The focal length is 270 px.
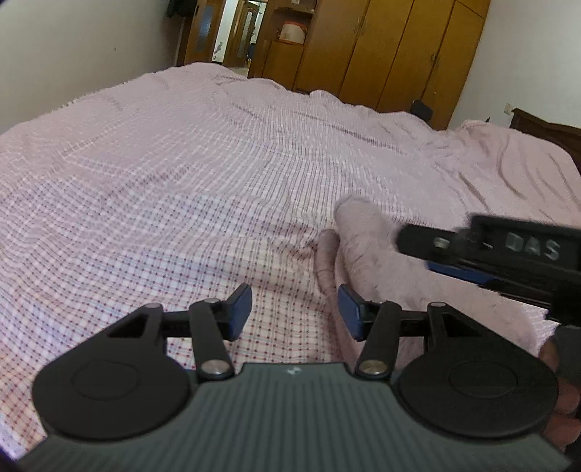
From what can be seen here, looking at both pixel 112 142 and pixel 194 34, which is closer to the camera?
pixel 112 142

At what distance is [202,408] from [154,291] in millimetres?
167

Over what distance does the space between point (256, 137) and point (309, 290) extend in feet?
1.264

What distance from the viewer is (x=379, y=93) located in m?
2.330

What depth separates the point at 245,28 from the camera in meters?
4.913

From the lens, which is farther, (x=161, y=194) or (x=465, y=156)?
(x=465, y=156)

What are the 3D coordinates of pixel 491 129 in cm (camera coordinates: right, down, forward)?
(107.0, -52.7, 112.1)

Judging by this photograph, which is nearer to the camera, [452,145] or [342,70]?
[452,145]

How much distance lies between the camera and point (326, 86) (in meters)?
2.331

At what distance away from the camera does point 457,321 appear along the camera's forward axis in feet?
0.260

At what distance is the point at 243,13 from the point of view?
4732mm

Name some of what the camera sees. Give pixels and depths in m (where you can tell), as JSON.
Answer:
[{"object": "pink fleece garment", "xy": [367, 247]}, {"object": "wardrobe", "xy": [381, 47], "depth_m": 2.058}, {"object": "bed", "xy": [182, 163], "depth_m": 0.353}]

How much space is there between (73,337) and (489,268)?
0.263 metres

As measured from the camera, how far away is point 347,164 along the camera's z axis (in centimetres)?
53.5

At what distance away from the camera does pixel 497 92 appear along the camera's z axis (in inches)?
66.30

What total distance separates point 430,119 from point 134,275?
2840 mm

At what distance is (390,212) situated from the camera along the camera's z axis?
0.401 metres

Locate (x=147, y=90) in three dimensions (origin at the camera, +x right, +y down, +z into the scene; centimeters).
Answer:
(-43.3, -39.9, 64.5)
